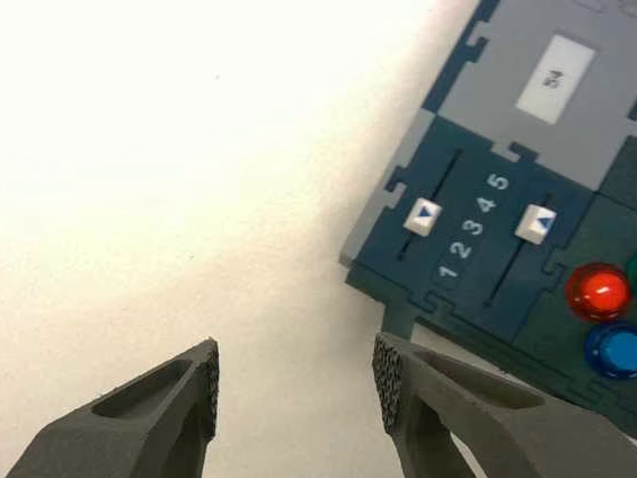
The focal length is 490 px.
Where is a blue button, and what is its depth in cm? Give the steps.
Position in the image: (616, 344)
Endpoints: (617, 322), (617, 378)
Size in the image = 378 - 322 = 56 px
Physical size: about 2.9 cm
Depth = focal length * physical size / size in the image = 490 * 2.9 / 56 = 25.4 cm
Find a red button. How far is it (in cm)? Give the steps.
Position in the image: (595, 288)
Endpoints: (598, 263), (598, 320)
Size in the image = 320 - 263 = 57 px
Physical size: about 3.1 cm
Depth = focal length * physical size / size in the image = 490 * 3.1 / 57 = 26.6 cm
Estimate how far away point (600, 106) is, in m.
0.272
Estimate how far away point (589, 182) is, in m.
0.270
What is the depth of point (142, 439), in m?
0.079
